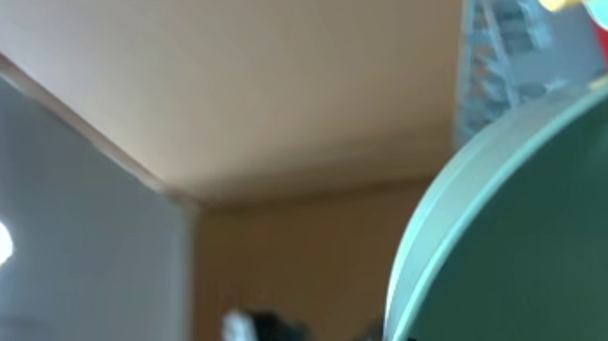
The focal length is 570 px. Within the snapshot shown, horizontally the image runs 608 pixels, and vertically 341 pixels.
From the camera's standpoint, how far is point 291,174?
54.72 inches

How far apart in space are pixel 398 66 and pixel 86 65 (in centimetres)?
51.2

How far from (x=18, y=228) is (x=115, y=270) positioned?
0.463 meters

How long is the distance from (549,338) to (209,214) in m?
1.464

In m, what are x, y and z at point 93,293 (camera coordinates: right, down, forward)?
(-0.980, 0.579, 2.844)

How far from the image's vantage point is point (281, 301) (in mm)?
1396

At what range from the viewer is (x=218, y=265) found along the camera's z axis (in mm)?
1493

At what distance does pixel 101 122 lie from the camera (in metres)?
1.136

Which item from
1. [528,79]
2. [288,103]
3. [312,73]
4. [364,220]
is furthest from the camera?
[364,220]

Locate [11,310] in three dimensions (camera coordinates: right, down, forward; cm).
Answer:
(-130.1, 63.0, 275.7)

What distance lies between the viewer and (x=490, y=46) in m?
0.693

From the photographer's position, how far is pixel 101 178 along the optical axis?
114.33 inches

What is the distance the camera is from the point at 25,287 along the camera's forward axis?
278.1 cm

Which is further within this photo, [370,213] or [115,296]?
[115,296]

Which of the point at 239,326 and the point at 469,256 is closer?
the point at 469,256

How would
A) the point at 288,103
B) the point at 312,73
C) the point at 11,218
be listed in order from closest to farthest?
the point at 312,73
the point at 288,103
the point at 11,218

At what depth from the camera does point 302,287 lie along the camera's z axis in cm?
138.9

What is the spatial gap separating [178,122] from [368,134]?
389 mm

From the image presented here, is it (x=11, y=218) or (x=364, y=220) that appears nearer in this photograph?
(x=364, y=220)

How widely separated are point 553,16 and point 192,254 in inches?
47.90

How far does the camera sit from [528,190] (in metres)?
0.109

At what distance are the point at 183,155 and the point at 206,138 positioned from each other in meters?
0.097

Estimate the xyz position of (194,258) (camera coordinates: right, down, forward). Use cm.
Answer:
(-27.8, 22.8, 152.8)
